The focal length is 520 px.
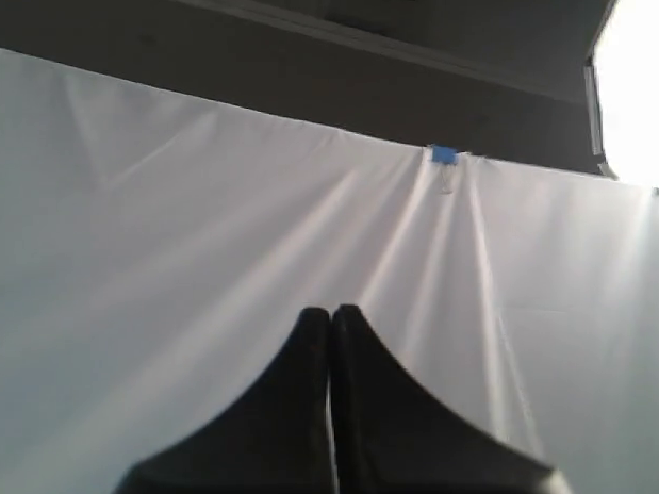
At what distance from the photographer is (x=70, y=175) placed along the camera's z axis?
646 mm

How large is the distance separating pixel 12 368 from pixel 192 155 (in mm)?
321

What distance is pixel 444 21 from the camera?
9.200ft

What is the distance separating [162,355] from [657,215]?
0.757 metres

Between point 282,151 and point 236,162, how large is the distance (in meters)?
0.067

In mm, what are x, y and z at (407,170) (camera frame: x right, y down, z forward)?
(114, -111, 762)

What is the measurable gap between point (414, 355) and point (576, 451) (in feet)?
0.871

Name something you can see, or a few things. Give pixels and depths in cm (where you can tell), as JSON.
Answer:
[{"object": "blue clip", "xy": [444, 154]}, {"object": "creased white cloth", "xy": [201, 228], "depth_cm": 66.9}]

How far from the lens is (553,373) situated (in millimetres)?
755

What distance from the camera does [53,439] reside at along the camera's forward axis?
0.563 metres

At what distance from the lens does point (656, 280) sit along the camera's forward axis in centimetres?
81.3

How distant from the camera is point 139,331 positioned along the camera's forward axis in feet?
2.023

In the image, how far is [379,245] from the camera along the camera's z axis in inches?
28.53

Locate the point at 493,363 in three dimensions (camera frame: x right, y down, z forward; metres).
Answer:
(0.223, 0.158, 0.725)

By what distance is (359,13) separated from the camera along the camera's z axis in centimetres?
270.5
